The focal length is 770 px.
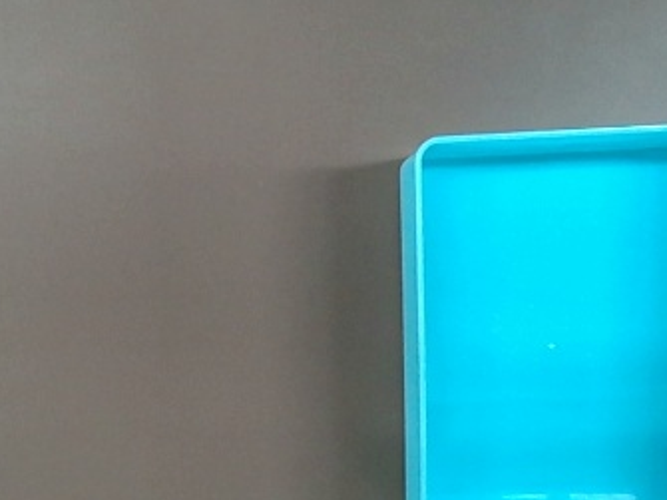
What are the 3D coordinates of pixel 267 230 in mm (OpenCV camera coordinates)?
(-51, -15, 582)

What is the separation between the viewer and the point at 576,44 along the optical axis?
59.5 cm

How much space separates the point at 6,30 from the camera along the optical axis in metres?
0.548

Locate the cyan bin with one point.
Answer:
(435, 399)

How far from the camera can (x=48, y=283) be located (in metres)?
0.567

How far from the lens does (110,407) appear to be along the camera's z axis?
1.906 ft

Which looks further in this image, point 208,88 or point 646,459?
point 646,459

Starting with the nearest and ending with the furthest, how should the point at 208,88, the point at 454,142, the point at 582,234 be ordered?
the point at 454,142, the point at 208,88, the point at 582,234

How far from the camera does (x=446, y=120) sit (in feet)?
1.934

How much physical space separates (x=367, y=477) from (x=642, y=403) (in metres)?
0.217

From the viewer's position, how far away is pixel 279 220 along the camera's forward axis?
0.583 metres

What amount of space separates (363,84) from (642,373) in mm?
306

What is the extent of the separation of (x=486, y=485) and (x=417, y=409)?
0.121 metres

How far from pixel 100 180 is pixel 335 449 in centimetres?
27.6

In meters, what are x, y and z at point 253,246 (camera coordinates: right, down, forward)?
(-0.061, -0.003, 0.582)

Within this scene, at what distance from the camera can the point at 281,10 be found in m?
0.569

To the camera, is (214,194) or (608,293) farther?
(608,293)

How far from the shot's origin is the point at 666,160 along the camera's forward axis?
0.608 meters
